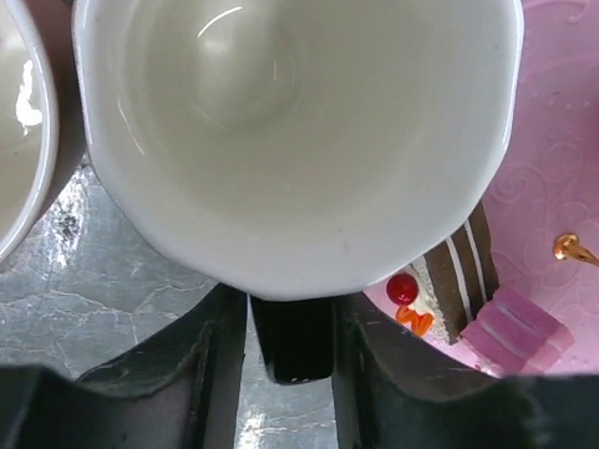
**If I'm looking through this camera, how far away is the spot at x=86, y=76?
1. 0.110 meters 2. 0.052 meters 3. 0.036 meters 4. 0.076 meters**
4

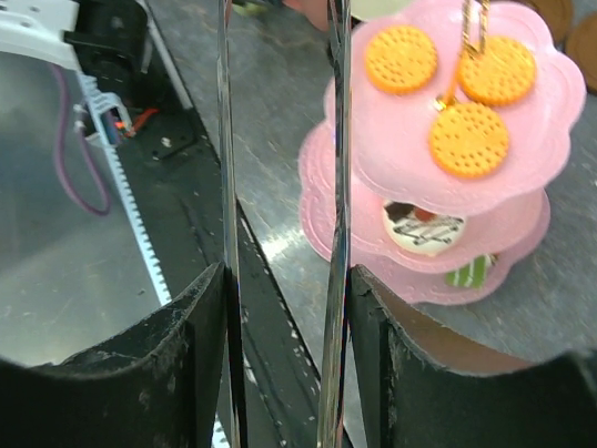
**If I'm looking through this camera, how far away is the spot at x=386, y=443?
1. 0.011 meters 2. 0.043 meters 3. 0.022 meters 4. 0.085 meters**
4

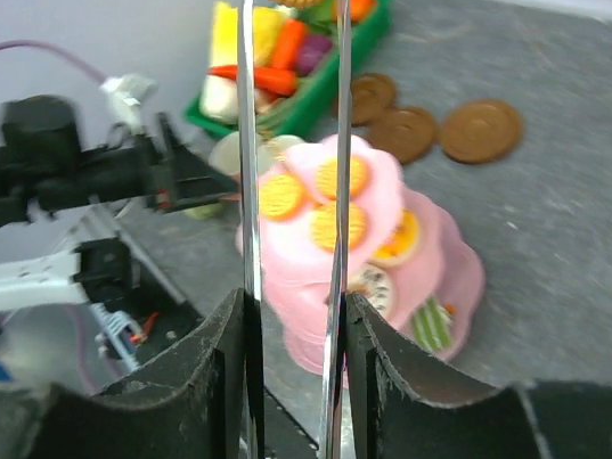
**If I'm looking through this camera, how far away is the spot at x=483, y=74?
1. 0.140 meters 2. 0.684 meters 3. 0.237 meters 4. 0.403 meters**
2

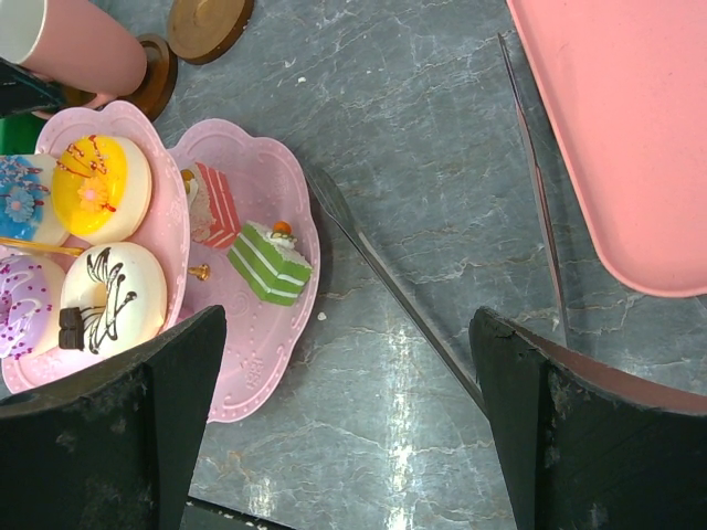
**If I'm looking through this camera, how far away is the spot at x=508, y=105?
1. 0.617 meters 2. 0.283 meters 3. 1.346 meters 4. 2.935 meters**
2

